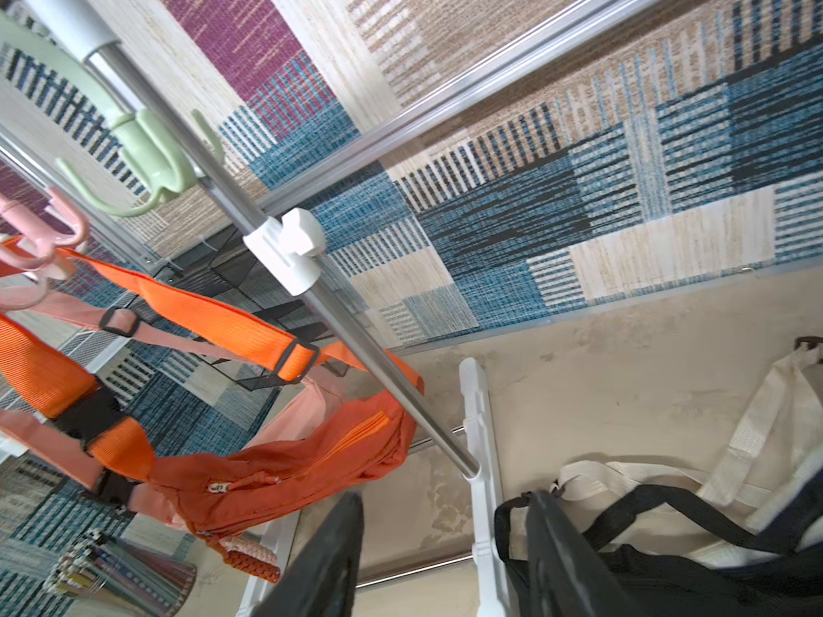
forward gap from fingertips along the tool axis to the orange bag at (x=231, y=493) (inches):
7.6
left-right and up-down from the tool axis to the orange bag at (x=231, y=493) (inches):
9.0 left, 9.4 down
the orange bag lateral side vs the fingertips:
left
